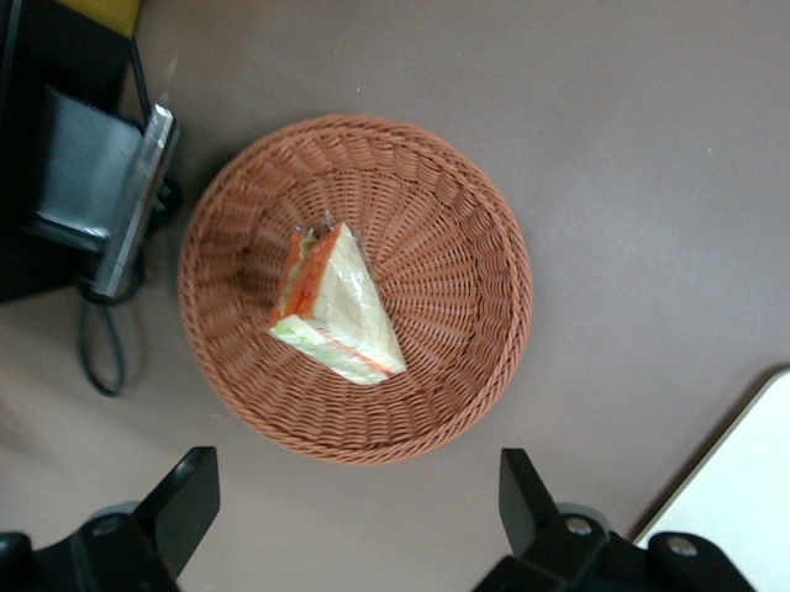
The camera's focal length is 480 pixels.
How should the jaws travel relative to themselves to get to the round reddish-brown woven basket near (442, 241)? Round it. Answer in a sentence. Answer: Measured from the fingertips in the gripper frame, the round reddish-brown woven basket near (442, 241) lies 5 centimeters right, 6 centimeters up and 27 centimeters forward.
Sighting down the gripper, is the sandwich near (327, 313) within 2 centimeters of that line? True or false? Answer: False
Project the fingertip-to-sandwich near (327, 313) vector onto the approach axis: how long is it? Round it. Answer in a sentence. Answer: The fingertips would come level with the sandwich near (327, 313) after a forward move of 17 centimeters.
